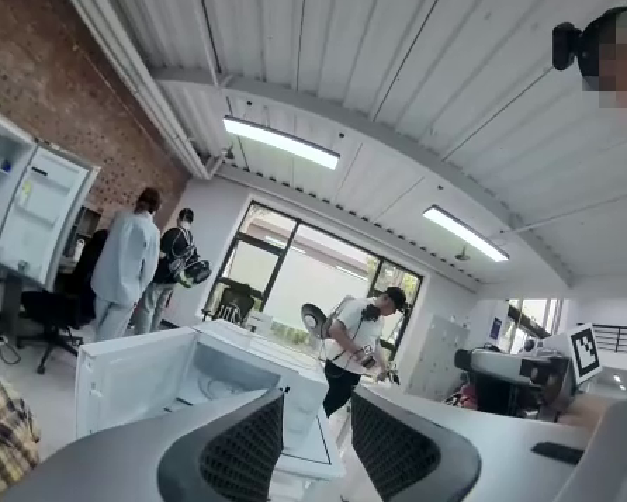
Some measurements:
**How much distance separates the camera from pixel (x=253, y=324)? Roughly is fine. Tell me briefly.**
About 3.3 meters.

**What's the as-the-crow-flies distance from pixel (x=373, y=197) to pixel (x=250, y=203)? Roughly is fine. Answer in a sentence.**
That's roughly 2.2 meters.

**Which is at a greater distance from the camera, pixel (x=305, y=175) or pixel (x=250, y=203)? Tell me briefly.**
Pixel (x=250, y=203), by depth.

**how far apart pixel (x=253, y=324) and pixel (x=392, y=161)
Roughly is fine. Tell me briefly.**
Roughly 3.1 meters in a straight line.

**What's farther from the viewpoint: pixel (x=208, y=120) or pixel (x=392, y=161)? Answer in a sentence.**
I'd go with pixel (x=208, y=120).

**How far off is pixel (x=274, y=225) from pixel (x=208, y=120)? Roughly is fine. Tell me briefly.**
Close to 2.0 meters.

